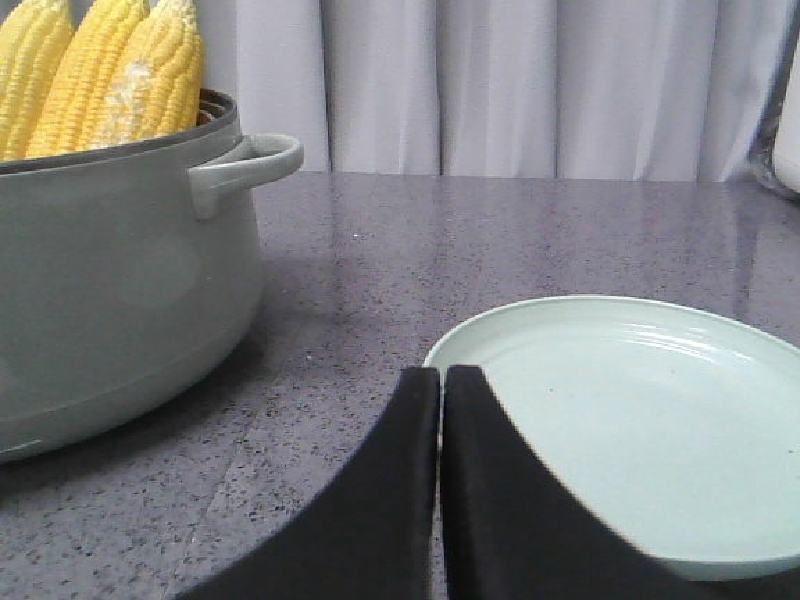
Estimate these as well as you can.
**For alignment with the pot, what lateral step should the arm take?
a: right: 13 cm
b: left: 13 cm**
b

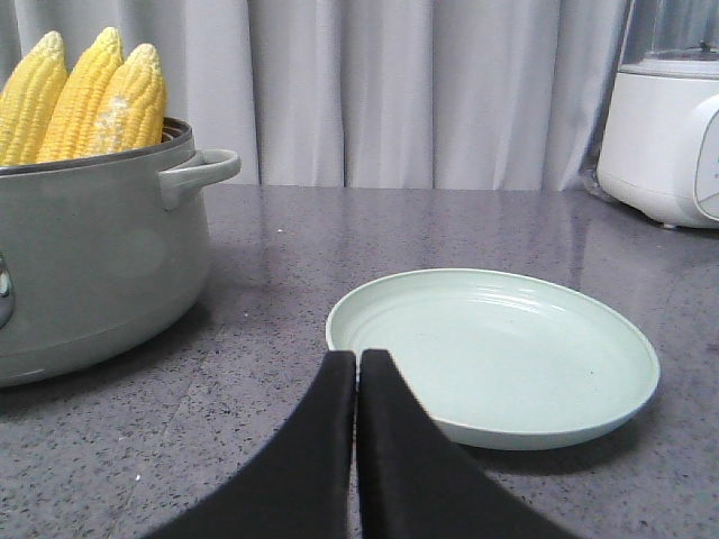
**For alignment with the green plate, what lateral step should the arm take?
a: right: 11 cm
b: left: 11 cm**
a

